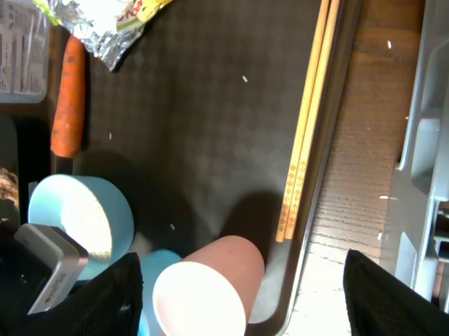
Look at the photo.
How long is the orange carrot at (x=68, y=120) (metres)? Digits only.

0.125

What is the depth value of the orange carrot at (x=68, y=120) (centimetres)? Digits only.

32.3

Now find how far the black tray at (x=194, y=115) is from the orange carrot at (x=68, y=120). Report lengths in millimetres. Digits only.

142

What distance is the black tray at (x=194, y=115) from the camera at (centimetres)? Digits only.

29.4

